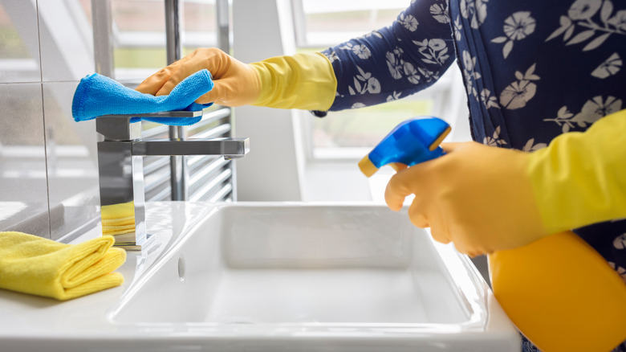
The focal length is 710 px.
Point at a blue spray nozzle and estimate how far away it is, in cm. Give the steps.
Location: (408, 145)
Edges: (359, 166), (449, 125)
Span in pixels = sqrt((449 - 359)^2 + (166 - 125)^2) = 99 px
True span: about 8.9 cm
Distance from the camera = focal length * true span / span in pixels = 710 * 8.9 / 99 = 63.8 cm
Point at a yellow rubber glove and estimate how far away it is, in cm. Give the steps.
Location: (254, 80)
Edges: (148, 77), (335, 83)
Span in pixels = sqrt((335 - 148)^2 + (83 - 77)^2) = 187 px
True span: about 23.6 cm
Distance from the camera = focal length * true span / span in pixels = 710 * 23.6 / 187 = 89.6 cm
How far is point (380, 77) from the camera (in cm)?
93.3
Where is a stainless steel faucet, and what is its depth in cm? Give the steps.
Location: (131, 164)
Edges: (100, 188), (248, 138)
Span in pixels = sqrt((248 - 100)^2 + (188 - 138)^2) = 156 px
True span: about 16.8 cm
Distance from the camera = focal length * true span / span in pixels = 710 * 16.8 / 156 = 76.5 cm
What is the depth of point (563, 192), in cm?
56.9
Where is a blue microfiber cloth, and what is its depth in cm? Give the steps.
Location: (139, 103)
Edges: (73, 101), (211, 103)
Span in pixels = sqrt((211 - 73)^2 + (103 - 101)^2) = 138 px
True span: about 14.2 cm
Distance from the camera = focal length * true span / span in pixels = 710 * 14.2 / 138 = 73.1 cm
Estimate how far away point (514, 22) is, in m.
0.679
